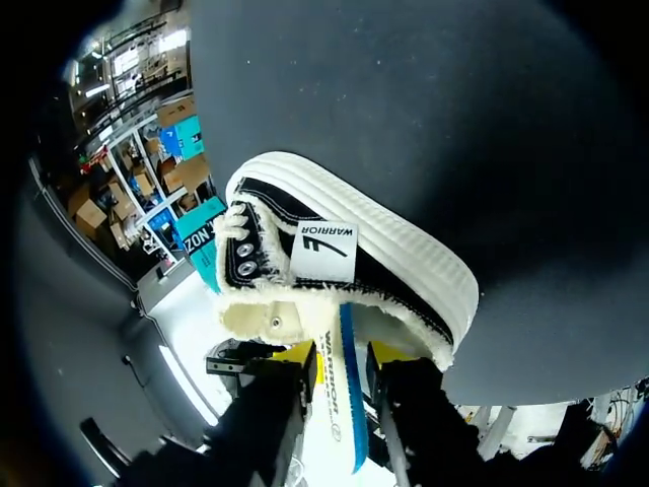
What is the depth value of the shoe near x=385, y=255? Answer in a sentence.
Along the camera's viewing axis, the shoe near x=385, y=255 is 11.5 centimetres out.

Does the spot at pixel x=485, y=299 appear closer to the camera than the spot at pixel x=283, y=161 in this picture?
Yep

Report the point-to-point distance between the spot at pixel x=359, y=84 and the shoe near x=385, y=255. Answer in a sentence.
In the real scene, the spot at pixel x=359, y=84 and the shoe near x=385, y=255 are separated by 9.6 centimetres, point to point.

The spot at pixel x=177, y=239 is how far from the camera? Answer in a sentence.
The estimated depth of the spot at pixel x=177, y=239 from the camera is 257.4 centimetres.

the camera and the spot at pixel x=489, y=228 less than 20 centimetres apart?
Yep

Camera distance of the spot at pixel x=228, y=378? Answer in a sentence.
Along the camera's viewing axis, the spot at pixel x=228, y=378 is 16.9 centimetres out.

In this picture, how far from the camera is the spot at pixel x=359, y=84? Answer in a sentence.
From the viewpoint of this photo, the spot at pixel x=359, y=84 is 8.4 centimetres away.

